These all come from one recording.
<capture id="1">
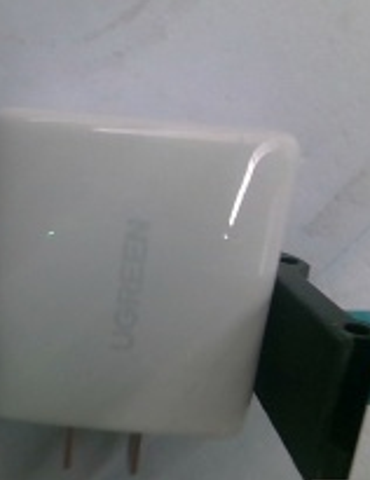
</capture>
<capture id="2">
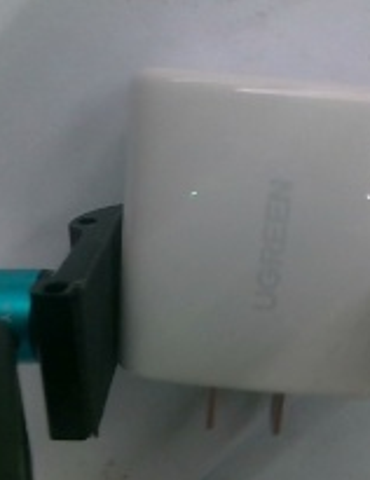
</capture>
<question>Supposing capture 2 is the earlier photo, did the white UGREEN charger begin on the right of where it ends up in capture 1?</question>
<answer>Yes</answer>
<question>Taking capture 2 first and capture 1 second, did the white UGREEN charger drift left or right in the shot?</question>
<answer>Left</answer>
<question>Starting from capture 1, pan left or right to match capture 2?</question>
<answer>Left</answer>
